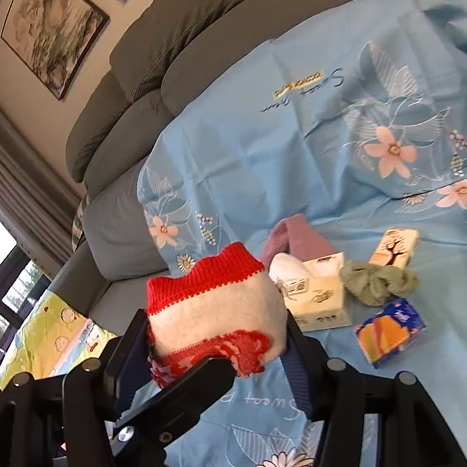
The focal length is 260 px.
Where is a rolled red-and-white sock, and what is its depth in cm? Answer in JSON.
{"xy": [215, 307], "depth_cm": 9.0}
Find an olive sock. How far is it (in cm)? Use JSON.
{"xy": [377, 282], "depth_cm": 23.3}
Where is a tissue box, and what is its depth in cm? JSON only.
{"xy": [315, 295], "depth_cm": 28.3}
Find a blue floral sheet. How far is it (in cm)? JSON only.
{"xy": [298, 116], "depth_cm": 36.1}
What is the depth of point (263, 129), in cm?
41.6
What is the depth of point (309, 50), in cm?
30.9
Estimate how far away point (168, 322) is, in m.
0.091
